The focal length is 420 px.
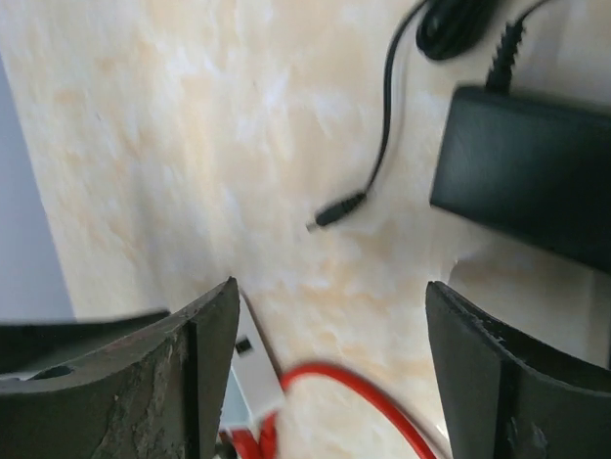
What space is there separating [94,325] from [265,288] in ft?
0.341

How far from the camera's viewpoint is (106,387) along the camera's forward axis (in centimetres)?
6.6

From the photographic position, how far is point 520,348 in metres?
0.084

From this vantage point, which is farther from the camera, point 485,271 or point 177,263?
point 177,263

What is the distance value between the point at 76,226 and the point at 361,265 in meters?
0.356

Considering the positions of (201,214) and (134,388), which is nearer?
(134,388)

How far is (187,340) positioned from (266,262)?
12.5 cm

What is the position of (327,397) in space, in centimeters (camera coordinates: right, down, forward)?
(1.2, 8.7, 21.8)

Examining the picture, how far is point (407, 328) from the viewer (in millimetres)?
167

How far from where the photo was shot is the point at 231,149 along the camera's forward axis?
0.720 feet

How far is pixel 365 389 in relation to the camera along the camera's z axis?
0.630 feet

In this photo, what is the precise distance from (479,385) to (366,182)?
9.1cm

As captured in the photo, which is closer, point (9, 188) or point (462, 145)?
point (462, 145)

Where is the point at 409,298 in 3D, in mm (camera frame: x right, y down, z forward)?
(41, 27, 163)

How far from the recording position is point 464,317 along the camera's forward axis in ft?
0.342

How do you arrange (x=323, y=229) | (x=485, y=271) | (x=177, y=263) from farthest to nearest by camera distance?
(x=177, y=263)
(x=323, y=229)
(x=485, y=271)

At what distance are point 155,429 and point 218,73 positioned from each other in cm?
17.1

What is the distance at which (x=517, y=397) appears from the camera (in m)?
0.070

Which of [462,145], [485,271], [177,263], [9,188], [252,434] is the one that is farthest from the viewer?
[9,188]

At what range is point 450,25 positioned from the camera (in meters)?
0.114

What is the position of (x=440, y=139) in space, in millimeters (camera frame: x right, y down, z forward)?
(45, -30, 136)

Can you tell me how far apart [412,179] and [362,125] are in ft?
0.093

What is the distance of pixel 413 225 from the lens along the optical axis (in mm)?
152
